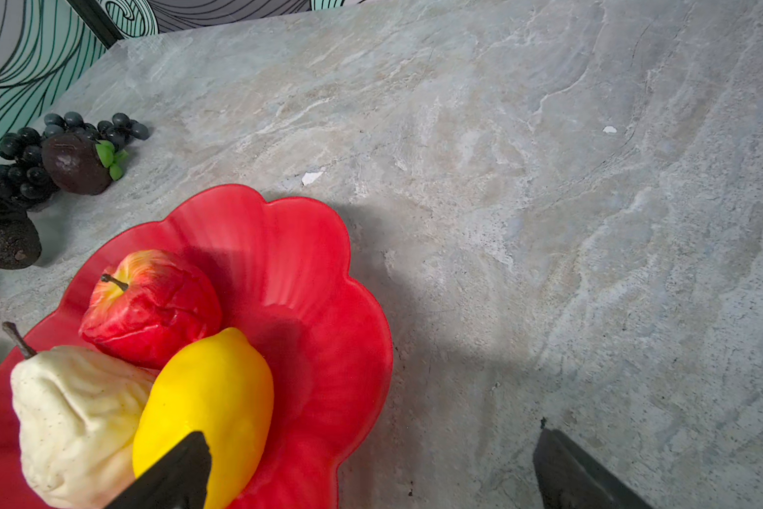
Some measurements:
- Which side of the image is free of the red apple at (152, 311), left or right? Format: JSON
- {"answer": "right"}
- If only the right half of the picture were kept, would the red apple at (152, 311) be cropped out? Format: JSON
- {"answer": "yes"}
